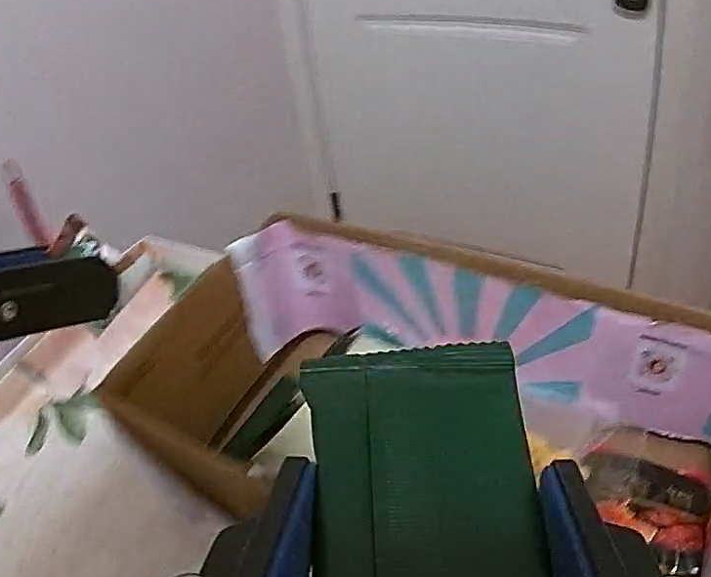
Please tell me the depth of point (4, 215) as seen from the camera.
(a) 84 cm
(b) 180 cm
(a) 84 cm

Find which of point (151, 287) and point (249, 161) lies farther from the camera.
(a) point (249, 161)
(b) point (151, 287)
(a) point (249, 161)

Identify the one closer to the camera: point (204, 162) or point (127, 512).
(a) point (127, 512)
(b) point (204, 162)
(a) point (127, 512)

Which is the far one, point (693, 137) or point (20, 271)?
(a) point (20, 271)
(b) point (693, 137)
(b) point (693, 137)

